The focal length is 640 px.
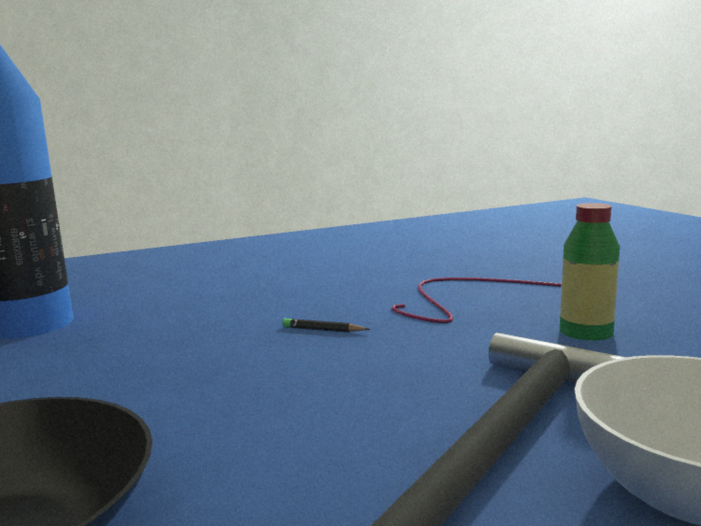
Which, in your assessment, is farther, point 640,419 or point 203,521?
point 640,419

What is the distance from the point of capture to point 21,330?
0.64 meters

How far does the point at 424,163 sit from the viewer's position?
2.91 metres

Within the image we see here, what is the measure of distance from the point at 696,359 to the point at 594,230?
186 millimetres

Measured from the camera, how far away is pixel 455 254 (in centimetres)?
91.6

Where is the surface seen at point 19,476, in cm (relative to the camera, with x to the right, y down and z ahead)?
(-20.1, 13.0, 38.6)

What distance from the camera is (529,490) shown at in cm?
36.7

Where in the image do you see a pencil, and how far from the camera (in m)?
(321, 325), 0.630 m

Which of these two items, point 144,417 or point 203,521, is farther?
point 144,417

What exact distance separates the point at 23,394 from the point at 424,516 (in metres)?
0.36

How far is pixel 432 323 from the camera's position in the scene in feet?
2.11

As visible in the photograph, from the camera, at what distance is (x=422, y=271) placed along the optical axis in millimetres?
834

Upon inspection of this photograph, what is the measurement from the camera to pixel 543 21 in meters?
2.55

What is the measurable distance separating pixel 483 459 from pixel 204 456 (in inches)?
7.06

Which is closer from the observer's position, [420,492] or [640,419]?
[420,492]

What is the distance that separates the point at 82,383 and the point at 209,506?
22.5 centimetres

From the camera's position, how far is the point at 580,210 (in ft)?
1.88

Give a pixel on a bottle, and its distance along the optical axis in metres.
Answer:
(590, 275), 0.569 metres

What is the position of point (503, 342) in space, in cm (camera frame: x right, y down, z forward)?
(12.6, 6.5, 52.4)

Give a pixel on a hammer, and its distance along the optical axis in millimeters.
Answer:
(481, 438), 378 millimeters
